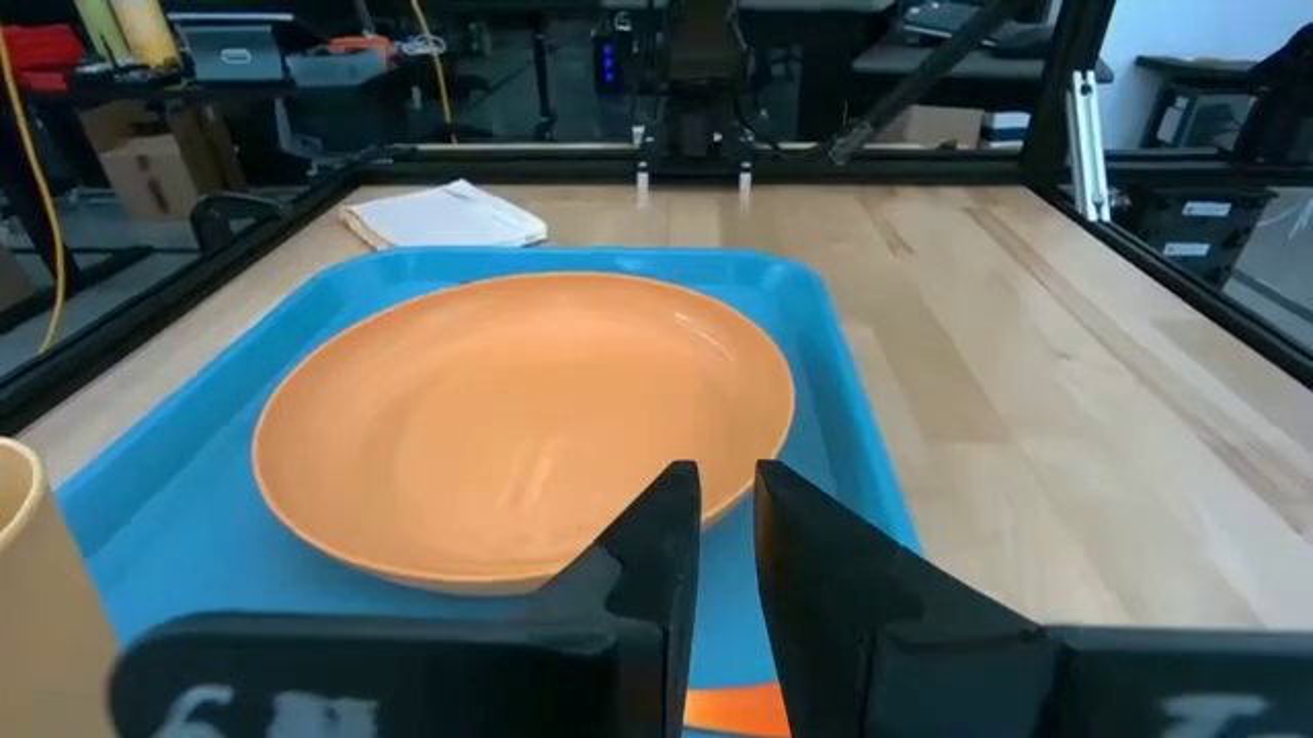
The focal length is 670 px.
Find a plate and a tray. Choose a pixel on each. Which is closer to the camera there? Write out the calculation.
Plate: at (466, 431), depth ≈ 34.6 cm
Tray: at (189, 550), depth ≈ 28.1 cm
Compare the depths: 28.1 < 34.6
Closer: tray
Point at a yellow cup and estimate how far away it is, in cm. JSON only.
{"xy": [56, 636], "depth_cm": 15.7}
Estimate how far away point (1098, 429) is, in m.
0.351
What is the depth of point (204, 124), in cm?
266.4
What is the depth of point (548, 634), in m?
0.036
